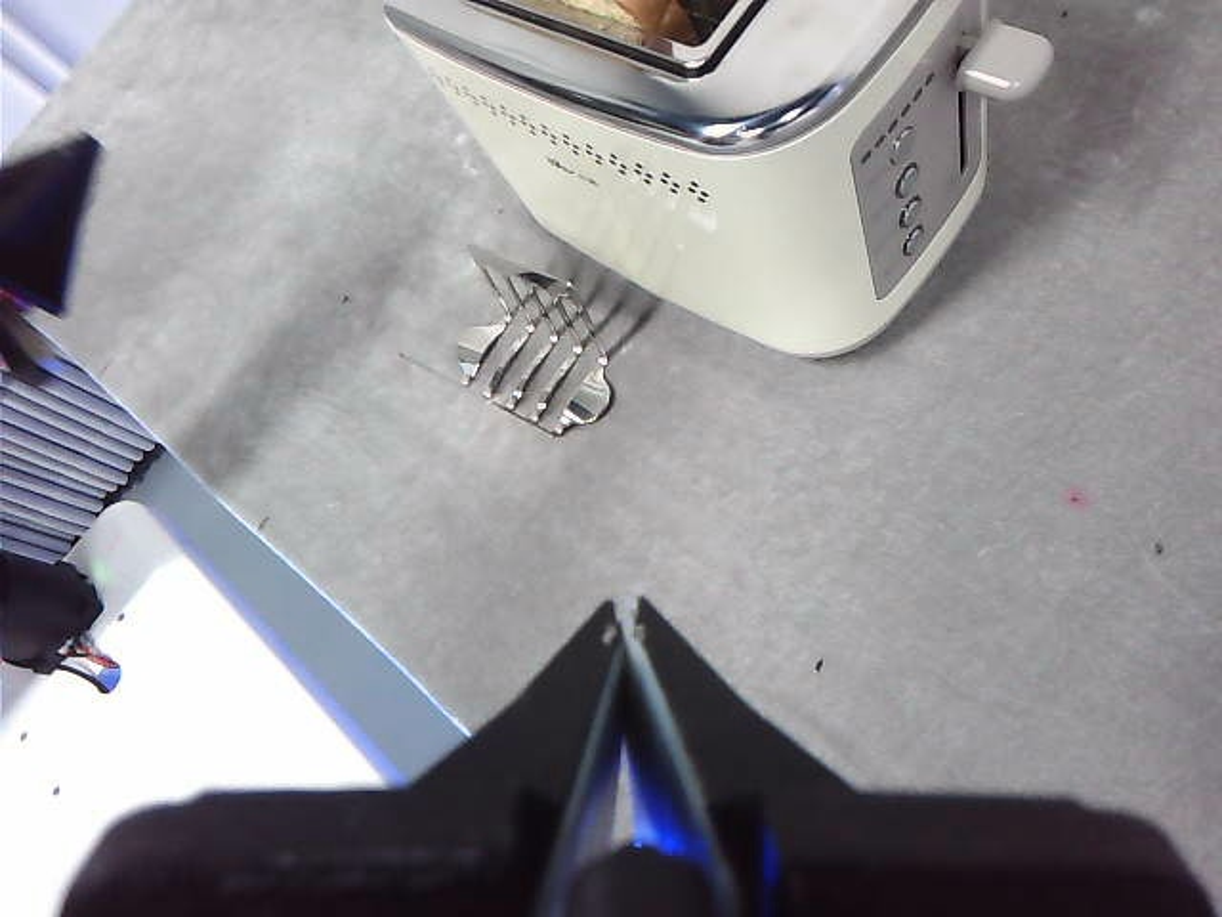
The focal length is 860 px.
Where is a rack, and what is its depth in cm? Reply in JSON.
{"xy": [539, 344], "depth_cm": 50.6}
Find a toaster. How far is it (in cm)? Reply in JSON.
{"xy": [764, 155], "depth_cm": 29.2}
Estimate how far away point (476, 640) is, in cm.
45.5
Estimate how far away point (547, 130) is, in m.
0.363
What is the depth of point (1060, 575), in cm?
37.0
